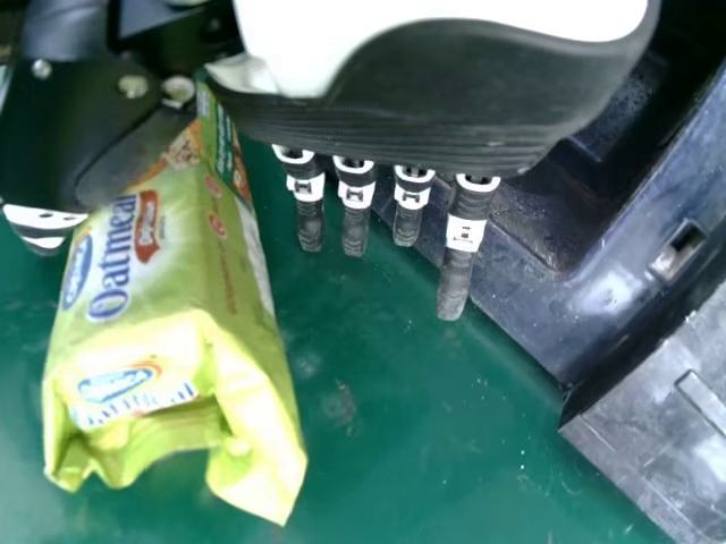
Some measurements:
Identify whichever of point (285, 290) and point (517, 345) lies farther from the camera.

point (517, 345)

If you measured from the camera, how much farther would point (287, 345) be than point (431, 517)?

3.2 centimetres

Point (320, 415) closer than 20 centimetres to the lens? Answer yes or no.

yes

Farther one, point (577, 384) or point (482, 515)?

point (577, 384)

Can you measure point (285, 290) to point (287, 345)?

2.8 centimetres

How much is the distance from point (431, 517) to point (517, 345)?

10.6 centimetres

I need the actual distance from point (320, 415) to point (482, 515), not the on-screen one.

7.0 centimetres

